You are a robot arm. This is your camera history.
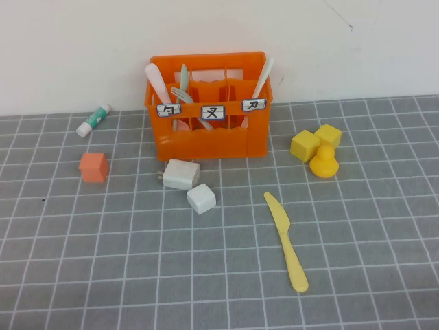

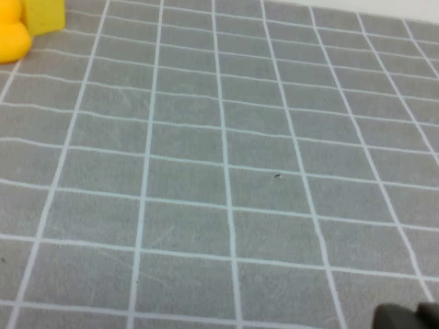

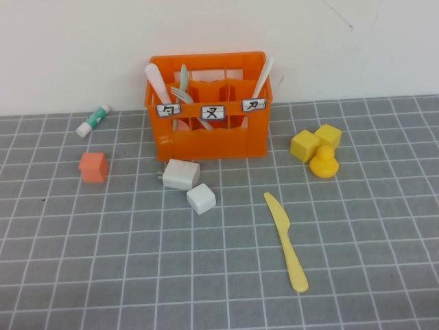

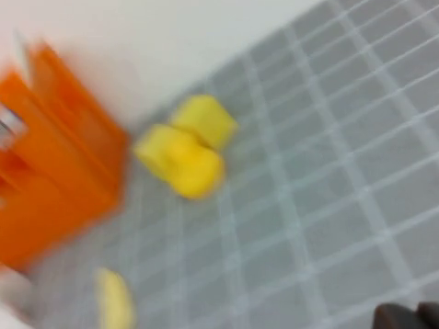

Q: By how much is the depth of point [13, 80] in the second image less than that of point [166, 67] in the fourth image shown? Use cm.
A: 23.5 cm
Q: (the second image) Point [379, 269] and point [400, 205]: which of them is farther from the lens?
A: point [400, 205]
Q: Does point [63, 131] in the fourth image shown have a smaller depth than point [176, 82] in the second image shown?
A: no
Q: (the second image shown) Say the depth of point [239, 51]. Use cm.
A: 49.9 cm
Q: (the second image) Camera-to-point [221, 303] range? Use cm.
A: 26.9 cm
